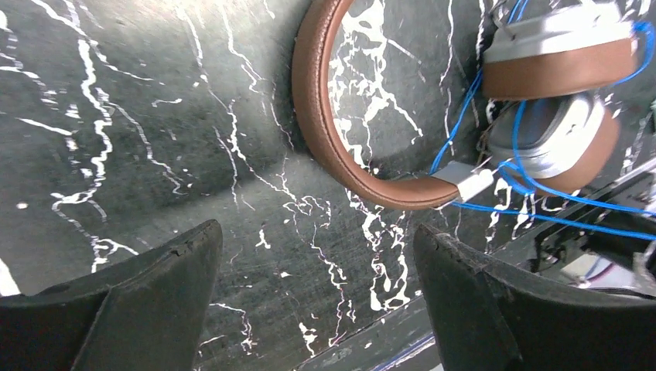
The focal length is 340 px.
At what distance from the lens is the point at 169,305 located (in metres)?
0.10

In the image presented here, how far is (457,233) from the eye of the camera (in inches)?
11.94

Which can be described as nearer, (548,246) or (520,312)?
(520,312)

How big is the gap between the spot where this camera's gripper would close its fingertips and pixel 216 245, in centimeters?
4.3

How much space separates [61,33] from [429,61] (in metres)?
0.20

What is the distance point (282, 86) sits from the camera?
0.19 m

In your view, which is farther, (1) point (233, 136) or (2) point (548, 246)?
(2) point (548, 246)

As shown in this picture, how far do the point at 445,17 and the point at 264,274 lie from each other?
209 mm

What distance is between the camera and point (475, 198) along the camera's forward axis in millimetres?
295

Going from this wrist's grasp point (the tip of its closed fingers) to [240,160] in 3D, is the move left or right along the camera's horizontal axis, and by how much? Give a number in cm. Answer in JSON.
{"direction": "left", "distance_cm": 4.5}

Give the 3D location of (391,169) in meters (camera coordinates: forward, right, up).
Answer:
(0.244, 0.050, 0.014)

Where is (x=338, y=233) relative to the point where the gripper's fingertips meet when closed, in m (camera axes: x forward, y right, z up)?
(0.096, 0.014, -0.015)

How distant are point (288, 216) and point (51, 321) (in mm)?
169

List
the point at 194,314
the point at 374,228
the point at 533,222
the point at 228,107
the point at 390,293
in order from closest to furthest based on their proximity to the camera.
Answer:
1. the point at 194,314
2. the point at 228,107
3. the point at 374,228
4. the point at 390,293
5. the point at 533,222

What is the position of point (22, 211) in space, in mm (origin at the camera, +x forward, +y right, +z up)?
(159, -144, -11)

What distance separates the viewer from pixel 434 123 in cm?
24.4

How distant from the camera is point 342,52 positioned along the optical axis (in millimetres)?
195

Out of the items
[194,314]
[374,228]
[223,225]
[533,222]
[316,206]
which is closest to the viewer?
[194,314]

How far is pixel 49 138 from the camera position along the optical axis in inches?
6.01

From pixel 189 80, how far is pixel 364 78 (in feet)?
0.34

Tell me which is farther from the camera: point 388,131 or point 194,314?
point 388,131

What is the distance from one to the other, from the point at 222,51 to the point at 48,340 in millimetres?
148

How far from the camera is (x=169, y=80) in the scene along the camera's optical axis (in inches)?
6.46

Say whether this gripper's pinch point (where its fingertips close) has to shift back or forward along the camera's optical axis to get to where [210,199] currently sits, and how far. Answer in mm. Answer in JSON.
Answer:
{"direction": "forward", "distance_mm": 46}

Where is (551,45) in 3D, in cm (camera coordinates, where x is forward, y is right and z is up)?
(18.6, 12.9, 8.1)

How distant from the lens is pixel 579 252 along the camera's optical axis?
407 mm

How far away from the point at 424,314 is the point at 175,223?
25.7cm
